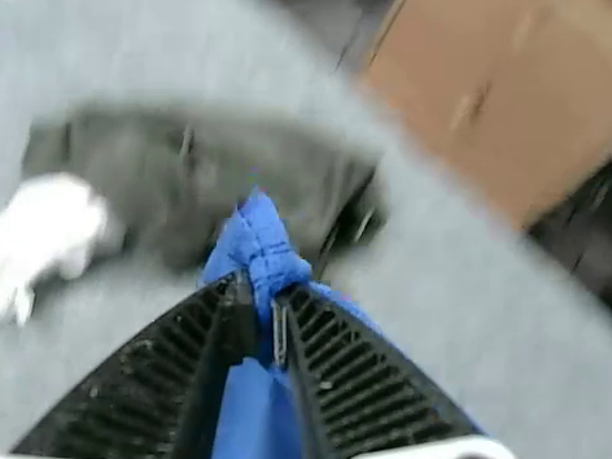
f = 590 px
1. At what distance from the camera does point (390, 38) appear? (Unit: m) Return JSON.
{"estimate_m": 1.270}
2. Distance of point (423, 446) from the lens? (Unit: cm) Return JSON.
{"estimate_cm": 8.1}
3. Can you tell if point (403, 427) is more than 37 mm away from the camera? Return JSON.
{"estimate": true}
